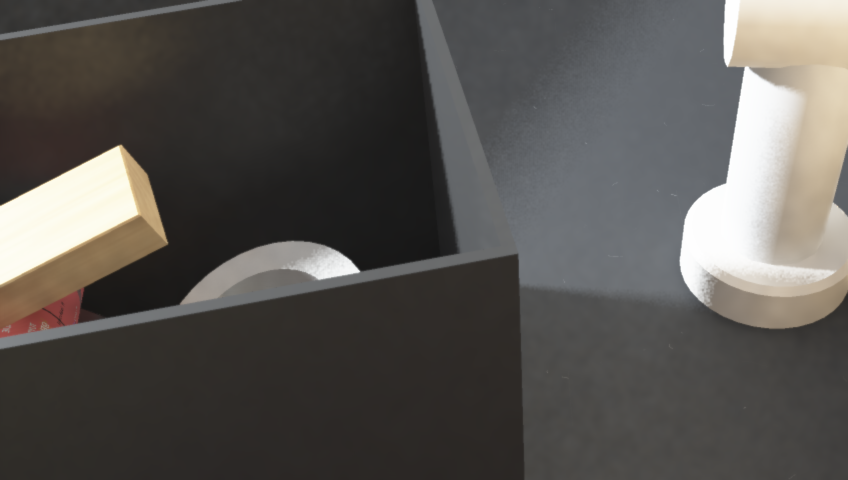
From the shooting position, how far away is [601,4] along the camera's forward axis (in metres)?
0.86

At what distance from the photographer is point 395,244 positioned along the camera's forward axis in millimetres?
623

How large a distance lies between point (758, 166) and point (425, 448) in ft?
0.82

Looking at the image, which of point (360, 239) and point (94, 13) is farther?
point (94, 13)

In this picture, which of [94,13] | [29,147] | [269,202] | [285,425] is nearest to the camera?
[285,425]

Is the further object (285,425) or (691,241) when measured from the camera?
(691,241)

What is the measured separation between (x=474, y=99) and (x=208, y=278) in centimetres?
32.1

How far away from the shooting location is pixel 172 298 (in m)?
0.62

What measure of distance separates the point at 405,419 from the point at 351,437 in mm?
23

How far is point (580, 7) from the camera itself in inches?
34.01

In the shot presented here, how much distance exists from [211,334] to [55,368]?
55mm

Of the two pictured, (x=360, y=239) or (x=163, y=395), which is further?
(x=360, y=239)

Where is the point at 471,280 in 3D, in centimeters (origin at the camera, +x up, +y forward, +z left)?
(-1.4, 36.8, -1.7)

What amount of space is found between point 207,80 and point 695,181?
0.34m

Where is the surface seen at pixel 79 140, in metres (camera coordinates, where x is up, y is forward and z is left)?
(0.050, 0.534, 0.175)

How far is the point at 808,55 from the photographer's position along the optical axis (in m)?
0.49

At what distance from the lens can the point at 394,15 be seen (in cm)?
51.6

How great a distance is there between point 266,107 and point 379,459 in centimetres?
20.1

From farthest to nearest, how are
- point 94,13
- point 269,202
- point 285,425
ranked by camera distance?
point 94,13
point 269,202
point 285,425

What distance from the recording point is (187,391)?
1.255 ft

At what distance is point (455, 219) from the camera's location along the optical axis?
1.662ft

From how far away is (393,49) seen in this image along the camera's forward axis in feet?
1.74

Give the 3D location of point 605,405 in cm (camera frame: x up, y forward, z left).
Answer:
(-9.1, 58.1, -10.0)
